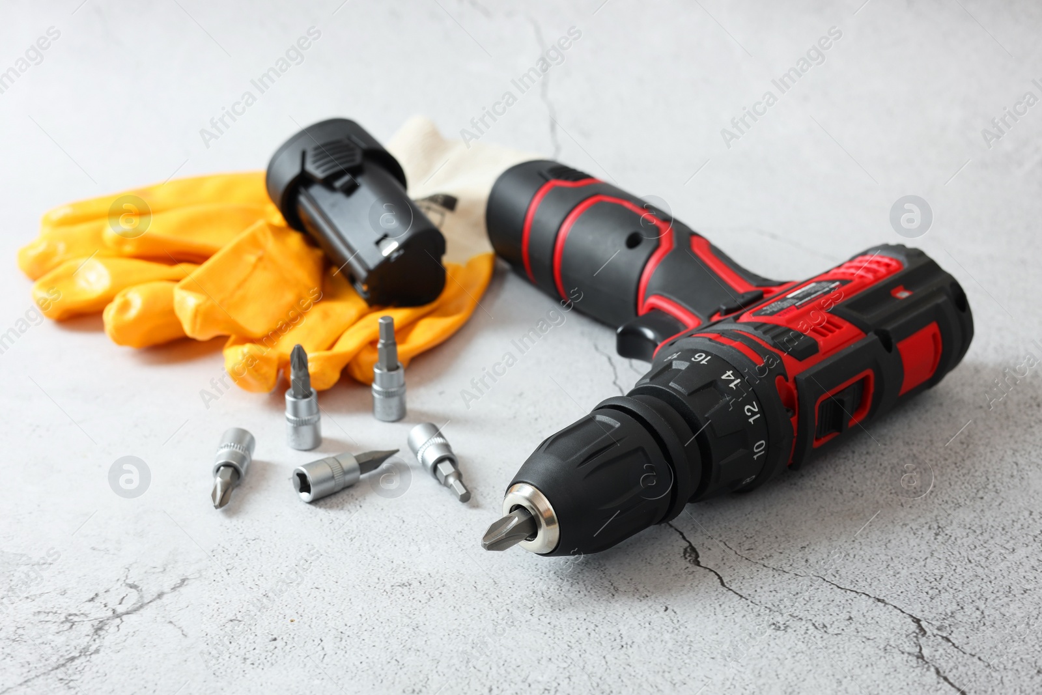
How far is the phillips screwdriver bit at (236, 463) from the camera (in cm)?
51.2
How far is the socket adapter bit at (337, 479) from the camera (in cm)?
50.8
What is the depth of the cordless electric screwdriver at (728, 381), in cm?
49.9
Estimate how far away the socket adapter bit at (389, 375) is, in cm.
54.6
